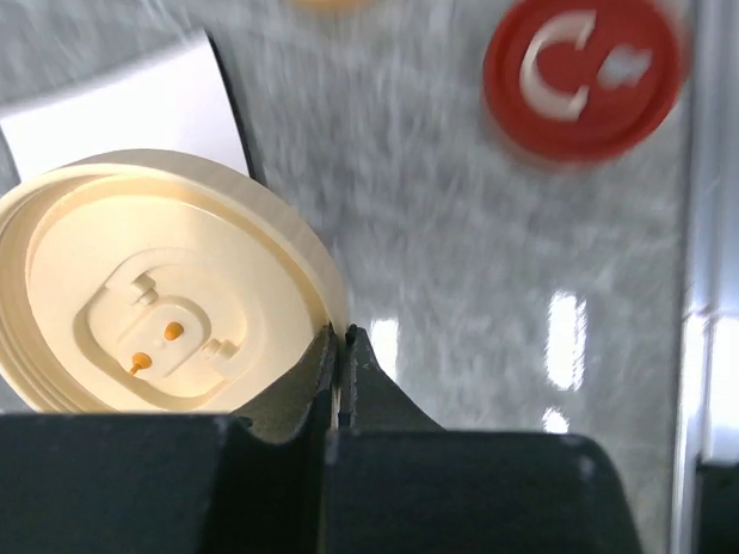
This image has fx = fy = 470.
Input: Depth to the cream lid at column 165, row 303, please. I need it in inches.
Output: 5.7
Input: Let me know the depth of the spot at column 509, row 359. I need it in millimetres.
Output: 358
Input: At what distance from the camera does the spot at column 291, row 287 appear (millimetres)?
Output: 141
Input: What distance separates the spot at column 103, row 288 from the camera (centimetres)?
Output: 14.5
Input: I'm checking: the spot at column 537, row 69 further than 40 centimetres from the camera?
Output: nope
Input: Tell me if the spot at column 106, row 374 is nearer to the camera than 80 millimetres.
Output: nope
